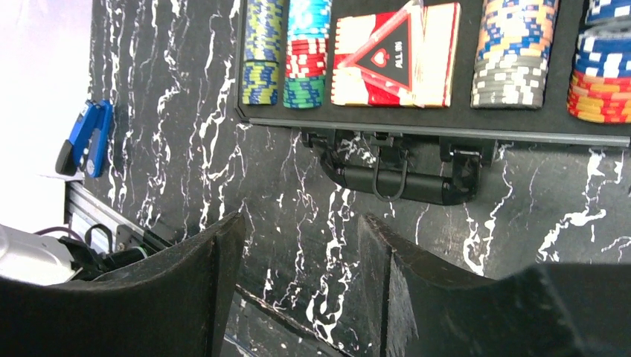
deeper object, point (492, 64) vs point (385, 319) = Point (492, 64)
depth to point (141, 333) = 0.060 m
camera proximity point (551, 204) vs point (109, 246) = Point (551, 204)
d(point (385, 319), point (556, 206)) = 0.212 m
